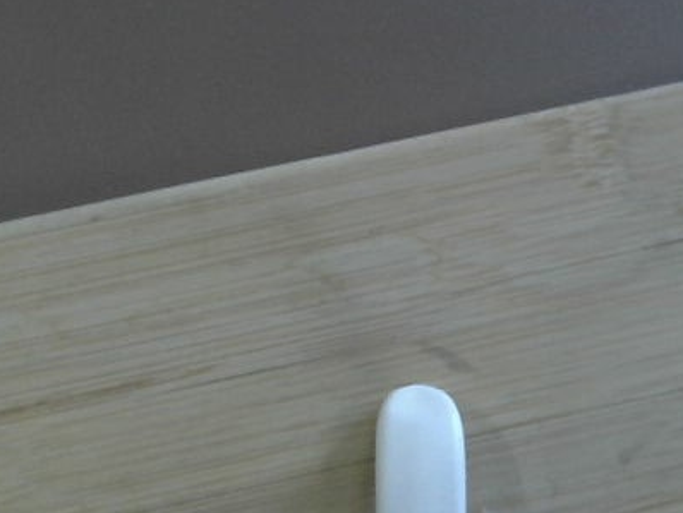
How far from the camera would you say the point at (453,259) is? Roughly is fine.
It's 17 cm away.
Range to the point at (507,357)? Roughly is fine.
16 cm.
Need depth of the point at (380,313) from the camera. Roughly is fine.
Roughly 17 cm from the viewpoint.
Report the depth value at the point at (436,359). Roughly is fine.
Approximately 17 cm.
Camera distance of the point at (371,292)? Roughly is fine.
Roughly 17 cm from the viewpoint.
I'm wondering how far the point at (436,359) is from the point at (453,259). Roughly is fine.
~2 cm
Camera-to-point at (60,107) range? Roughly is fine.
It's roughly 19 cm from the lens.
